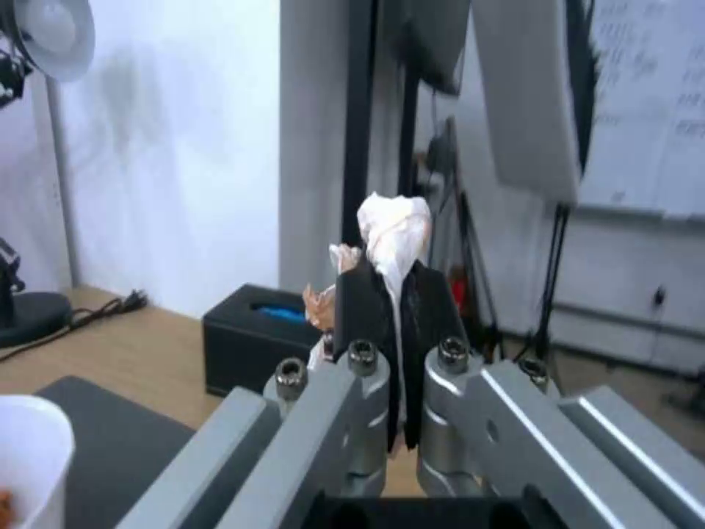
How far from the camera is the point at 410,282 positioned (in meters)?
0.12

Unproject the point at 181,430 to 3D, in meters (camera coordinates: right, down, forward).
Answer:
(-0.227, 0.164, 0.469)

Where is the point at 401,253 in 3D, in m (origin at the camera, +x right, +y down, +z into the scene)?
(0.016, -0.003, 0.121)

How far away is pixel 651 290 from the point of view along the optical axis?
246.9 cm

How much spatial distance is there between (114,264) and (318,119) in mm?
508

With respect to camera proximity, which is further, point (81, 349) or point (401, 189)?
point (401, 189)

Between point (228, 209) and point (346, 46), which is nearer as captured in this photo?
point (228, 209)

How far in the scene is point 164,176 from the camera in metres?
0.69

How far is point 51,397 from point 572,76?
5.053 ft

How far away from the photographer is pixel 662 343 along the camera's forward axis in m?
2.51

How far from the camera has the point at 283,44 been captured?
1.871 feet

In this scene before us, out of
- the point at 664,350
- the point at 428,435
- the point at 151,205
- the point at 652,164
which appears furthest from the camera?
the point at 664,350

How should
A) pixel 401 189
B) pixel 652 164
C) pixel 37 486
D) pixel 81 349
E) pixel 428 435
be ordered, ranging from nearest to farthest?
1. pixel 428 435
2. pixel 37 486
3. pixel 81 349
4. pixel 401 189
5. pixel 652 164

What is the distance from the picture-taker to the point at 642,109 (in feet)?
6.81

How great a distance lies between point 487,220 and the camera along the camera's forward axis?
2.75 m

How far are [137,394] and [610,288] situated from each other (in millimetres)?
2967

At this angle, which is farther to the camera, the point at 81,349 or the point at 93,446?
the point at 81,349

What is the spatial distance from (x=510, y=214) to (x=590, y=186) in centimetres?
53.4

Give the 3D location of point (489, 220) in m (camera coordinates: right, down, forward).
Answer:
(1.040, -0.256, 2.741)

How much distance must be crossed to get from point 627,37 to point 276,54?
2347mm

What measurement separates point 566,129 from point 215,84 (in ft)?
3.96

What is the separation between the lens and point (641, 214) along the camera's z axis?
240.2 centimetres

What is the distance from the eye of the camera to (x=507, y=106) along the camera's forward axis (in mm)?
1519
